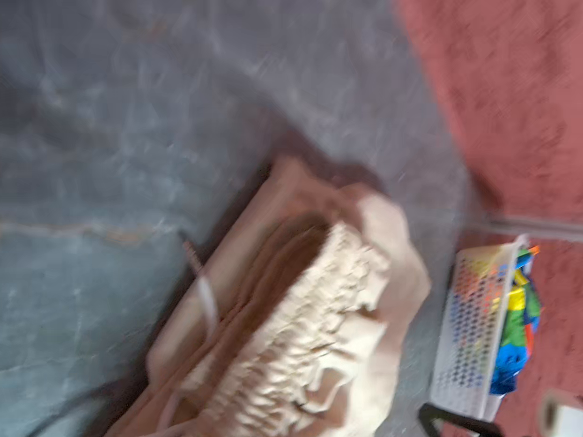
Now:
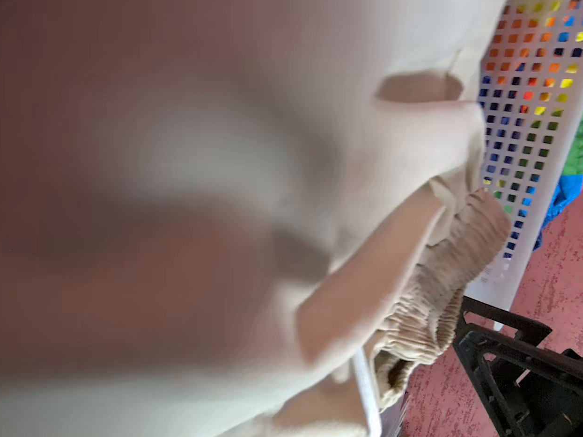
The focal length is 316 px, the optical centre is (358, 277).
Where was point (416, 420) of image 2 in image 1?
out of view
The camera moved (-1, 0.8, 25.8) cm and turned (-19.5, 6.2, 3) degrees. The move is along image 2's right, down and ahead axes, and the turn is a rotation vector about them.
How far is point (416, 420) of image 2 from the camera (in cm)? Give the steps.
In image 1: out of view, so can't triangulate
Depth by eye ≈ 71.1 cm
